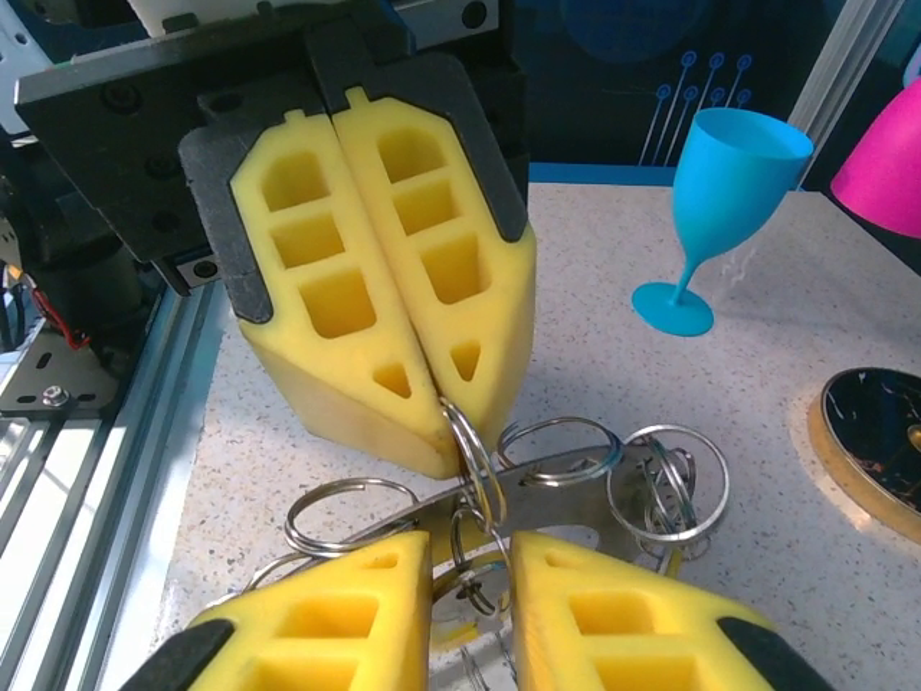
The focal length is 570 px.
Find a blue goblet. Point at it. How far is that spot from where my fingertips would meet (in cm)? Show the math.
Where the fingertips would meet: pixel (471, 560), depth: about 9.3 cm
Blue goblet: pixel (743, 157), depth: about 37.1 cm
Forward = object depth - fingertip depth = 37.1 - 9.3 = 27.8 cm
Right of the fingertips: about 18.5 cm
Down from the fingertips: about -16.3 cm
Distance = sqrt(forward^2 + right^2 + down^2) = sqrt(27.8^2 + 18.5^2 + (-16.3)^2) = 37.2 cm
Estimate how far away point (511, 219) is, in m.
0.094
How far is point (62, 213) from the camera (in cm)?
32.6
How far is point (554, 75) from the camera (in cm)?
66.0
